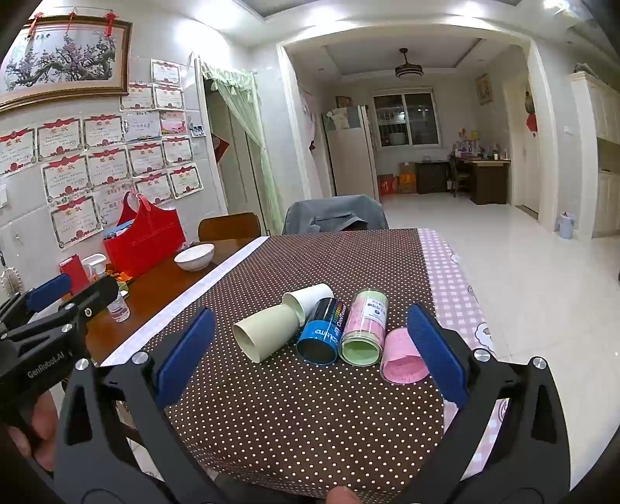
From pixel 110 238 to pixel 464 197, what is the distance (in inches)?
187.86

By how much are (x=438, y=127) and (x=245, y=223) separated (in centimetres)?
479.0

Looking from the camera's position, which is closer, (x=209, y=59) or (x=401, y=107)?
(x=209, y=59)

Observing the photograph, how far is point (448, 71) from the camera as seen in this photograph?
3.284 m

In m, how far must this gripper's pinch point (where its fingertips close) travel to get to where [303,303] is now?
0.312

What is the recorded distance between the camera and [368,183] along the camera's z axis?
3.883m

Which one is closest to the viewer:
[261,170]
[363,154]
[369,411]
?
[369,411]

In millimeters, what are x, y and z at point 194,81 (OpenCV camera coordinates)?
(-907, -1226, 1400)

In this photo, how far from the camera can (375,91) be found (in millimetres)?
4233

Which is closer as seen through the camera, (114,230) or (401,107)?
(114,230)

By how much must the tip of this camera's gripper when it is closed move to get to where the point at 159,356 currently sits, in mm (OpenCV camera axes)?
(-57, 7, -61)

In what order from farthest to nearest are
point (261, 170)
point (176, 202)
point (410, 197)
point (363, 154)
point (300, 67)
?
point (410, 197) > point (363, 154) > point (300, 67) > point (261, 170) > point (176, 202)

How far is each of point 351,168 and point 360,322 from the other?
3.827 meters

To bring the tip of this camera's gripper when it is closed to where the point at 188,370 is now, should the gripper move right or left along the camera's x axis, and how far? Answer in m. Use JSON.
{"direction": "left", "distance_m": 0.052}

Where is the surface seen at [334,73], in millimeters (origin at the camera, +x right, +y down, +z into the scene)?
(428, -3076, 3634)

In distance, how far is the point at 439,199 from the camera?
382.4 centimetres

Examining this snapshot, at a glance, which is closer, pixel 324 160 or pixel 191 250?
pixel 191 250

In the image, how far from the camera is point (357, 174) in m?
3.887

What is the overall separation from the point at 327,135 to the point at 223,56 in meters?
2.370

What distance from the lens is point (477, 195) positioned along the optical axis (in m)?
3.135

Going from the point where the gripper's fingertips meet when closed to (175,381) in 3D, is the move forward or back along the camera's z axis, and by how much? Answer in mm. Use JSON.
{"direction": "back", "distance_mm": 61}

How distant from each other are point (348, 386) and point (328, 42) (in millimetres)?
3003

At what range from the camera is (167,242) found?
3.406ft

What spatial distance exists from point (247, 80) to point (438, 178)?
12.680ft

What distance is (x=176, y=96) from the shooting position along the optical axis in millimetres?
1254

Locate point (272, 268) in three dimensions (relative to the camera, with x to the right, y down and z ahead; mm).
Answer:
(-118, 87, 728)

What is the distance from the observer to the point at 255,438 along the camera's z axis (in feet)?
0.746
